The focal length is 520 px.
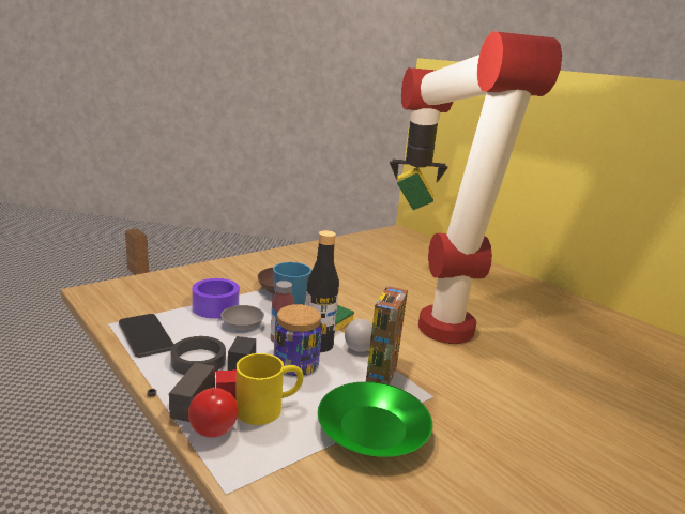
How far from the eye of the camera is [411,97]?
1166mm

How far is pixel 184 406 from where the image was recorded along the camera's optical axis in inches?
30.66

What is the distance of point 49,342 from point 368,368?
7.236 feet

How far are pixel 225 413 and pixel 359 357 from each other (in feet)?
1.080

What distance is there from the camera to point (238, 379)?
2.575 ft

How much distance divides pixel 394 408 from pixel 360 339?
0.169 m

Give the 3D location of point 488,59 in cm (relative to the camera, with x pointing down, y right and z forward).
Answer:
(-32.0, 23.7, 84.8)

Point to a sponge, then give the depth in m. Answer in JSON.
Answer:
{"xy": [415, 189], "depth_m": 1.345}

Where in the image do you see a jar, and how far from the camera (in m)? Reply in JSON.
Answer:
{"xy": [298, 337], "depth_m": 0.890}

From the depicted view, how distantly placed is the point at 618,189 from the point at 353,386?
83.9cm

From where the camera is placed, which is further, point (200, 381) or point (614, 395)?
point (614, 395)

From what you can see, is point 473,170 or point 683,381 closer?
point 473,170

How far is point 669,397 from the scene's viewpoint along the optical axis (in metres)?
0.965

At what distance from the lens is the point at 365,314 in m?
1.172

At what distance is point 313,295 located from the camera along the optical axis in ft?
3.166

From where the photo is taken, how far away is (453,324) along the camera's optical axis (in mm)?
1085

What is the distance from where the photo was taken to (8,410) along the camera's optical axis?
6.752 ft

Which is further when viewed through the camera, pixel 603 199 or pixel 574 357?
pixel 603 199

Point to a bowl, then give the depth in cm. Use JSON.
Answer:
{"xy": [242, 317], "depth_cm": 109.7}

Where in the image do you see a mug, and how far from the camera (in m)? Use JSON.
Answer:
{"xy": [262, 392], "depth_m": 0.776}

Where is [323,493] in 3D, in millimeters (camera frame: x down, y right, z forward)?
(309, -25, 685)
